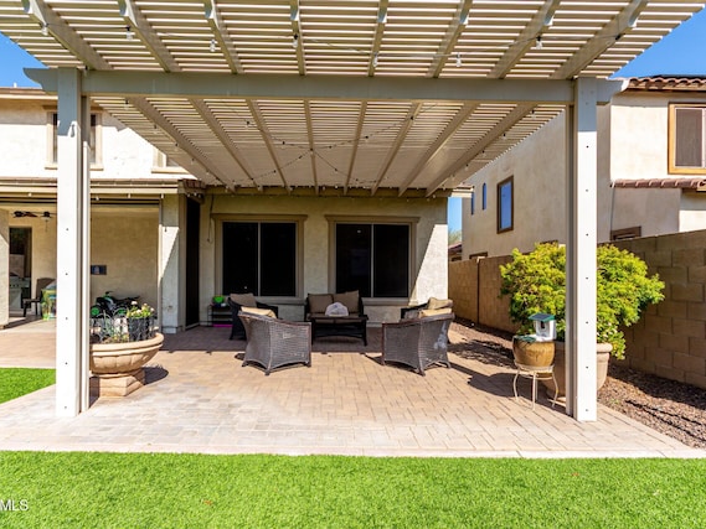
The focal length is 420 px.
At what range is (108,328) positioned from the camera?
4.64 metres

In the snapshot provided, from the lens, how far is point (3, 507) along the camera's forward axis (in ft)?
8.11

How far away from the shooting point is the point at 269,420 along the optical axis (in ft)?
13.2

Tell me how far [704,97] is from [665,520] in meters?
10.6

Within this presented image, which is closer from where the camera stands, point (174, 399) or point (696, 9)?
point (696, 9)

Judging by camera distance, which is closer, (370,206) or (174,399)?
(174,399)

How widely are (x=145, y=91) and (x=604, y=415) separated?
5.63m

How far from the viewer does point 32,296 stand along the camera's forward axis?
12.2 m

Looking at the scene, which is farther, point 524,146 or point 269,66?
point 524,146

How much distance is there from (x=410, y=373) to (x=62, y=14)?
5466mm

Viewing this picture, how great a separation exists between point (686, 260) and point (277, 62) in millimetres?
5217

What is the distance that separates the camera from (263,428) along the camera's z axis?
12.5ft

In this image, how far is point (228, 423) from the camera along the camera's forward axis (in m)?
3.91

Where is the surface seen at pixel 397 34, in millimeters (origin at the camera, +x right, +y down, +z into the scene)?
(381, -1991, 3673)

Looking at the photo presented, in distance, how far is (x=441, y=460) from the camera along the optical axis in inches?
127

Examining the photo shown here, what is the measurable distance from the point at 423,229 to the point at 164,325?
21.1ft

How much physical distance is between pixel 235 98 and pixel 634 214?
28.1ft

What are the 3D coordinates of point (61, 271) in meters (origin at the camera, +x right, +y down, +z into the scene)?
(-2.78, 0.07, 3.93)

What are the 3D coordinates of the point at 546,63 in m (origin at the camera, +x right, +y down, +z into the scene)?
(1.87, -1.95, 4.17)

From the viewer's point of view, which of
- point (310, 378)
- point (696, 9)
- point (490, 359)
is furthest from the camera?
point (490, 359)

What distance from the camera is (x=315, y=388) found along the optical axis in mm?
5170

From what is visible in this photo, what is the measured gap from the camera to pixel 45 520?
92.7 inches

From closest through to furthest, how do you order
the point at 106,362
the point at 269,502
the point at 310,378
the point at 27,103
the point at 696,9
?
the point at 269,502, the point at 696,9, the point at 106,362, the point at 310,378, the point at 27,103
